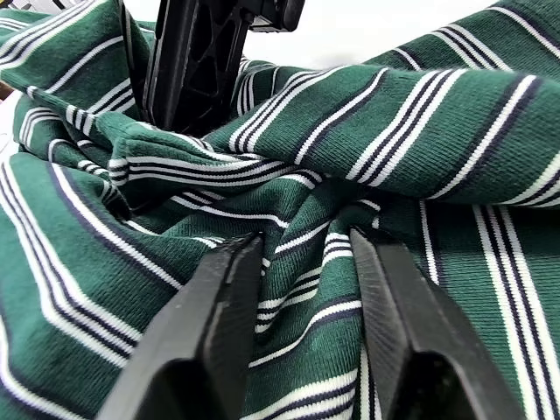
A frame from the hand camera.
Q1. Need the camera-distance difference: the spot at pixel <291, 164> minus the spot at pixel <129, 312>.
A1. 0.9 inches

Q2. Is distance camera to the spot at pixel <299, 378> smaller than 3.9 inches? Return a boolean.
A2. true

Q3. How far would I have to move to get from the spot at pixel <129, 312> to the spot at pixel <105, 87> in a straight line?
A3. 4.2 inches

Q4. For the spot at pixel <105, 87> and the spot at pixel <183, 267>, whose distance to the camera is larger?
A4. the spot at pixel <105, 87>

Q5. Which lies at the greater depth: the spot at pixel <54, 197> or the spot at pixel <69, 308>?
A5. the spot at pixel <54, 197>

